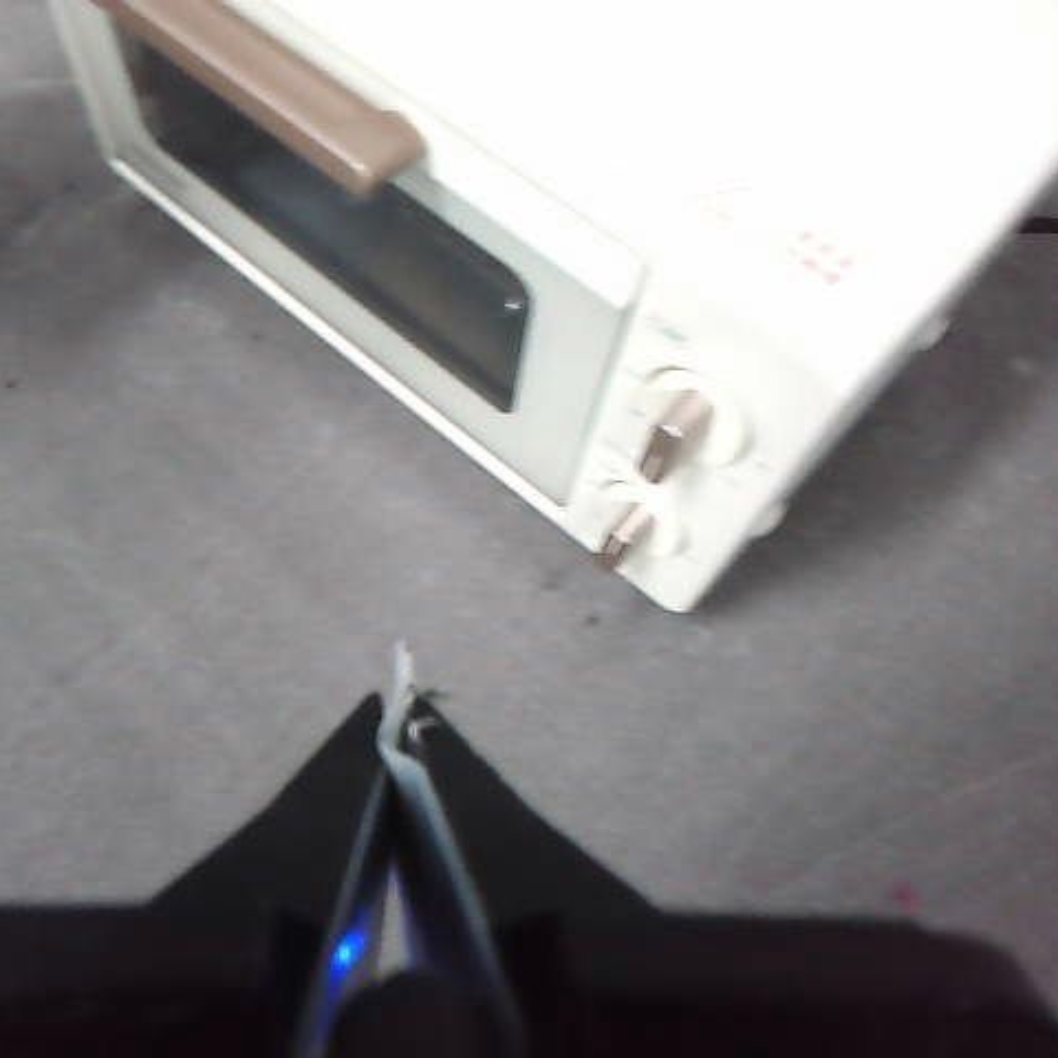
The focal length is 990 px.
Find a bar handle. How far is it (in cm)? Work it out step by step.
Pixel: (329, 126)
Opposite edges: (238, 109), (281, 44)
Size in the image = sqrt((281 - 238)^2 + (109 - 44)^2) = 78 px
Physical size: about 2.4 cm
Depth = focal length * physical size / size in the image = 990 * 2.4 / 78 = 30.5 cm
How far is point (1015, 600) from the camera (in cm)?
43.8
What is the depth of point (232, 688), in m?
0.422
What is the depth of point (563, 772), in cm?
40.6
